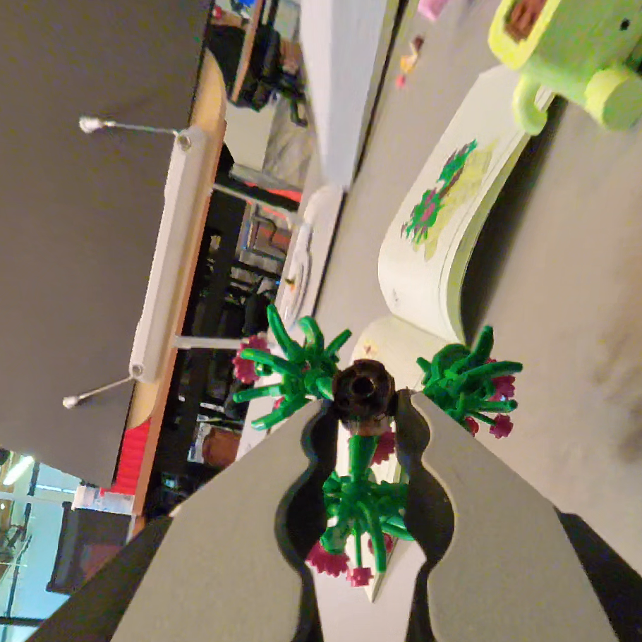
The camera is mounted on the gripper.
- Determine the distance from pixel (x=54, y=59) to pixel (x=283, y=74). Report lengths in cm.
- Pixel (x=283, y=74) lies at a distance from pixel (x=54, y=59) of about 488.8 centimetres.
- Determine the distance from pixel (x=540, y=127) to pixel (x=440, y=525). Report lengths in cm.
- Pixel (x=440, y=525) lies at a distance from pixel (x=540, y=127) of about 17.8 centimetres.
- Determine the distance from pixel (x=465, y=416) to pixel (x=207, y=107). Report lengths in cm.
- Pixel (x=207, y=107) lies at a distance from pixel (x=465, y=416) of about 42.4 centimetres.
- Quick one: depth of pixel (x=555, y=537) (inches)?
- Pixel (x=555, y=537) sits 3.2 inches from the camera.
